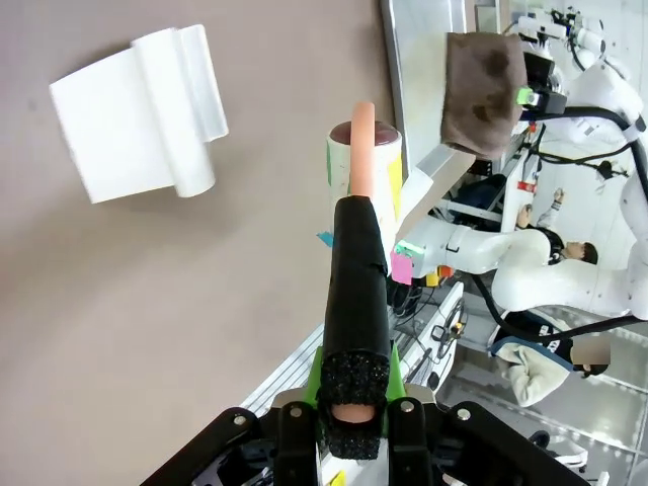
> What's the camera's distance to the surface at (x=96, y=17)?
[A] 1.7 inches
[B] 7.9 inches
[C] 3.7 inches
[B] 7.9 inches
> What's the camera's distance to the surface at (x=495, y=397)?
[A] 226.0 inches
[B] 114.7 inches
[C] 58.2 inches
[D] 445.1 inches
[B] 114.7 inches
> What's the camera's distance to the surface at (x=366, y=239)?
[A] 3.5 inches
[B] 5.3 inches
[B] 5.3 inches
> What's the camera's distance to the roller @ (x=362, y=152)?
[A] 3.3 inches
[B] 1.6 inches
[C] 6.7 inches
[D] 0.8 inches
[C] 6.7 inches
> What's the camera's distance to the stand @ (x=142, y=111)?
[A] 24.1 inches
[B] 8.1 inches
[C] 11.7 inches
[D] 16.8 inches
[B] 8.1 inches
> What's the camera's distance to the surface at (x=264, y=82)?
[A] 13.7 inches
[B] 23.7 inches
[A] 13.7 inches
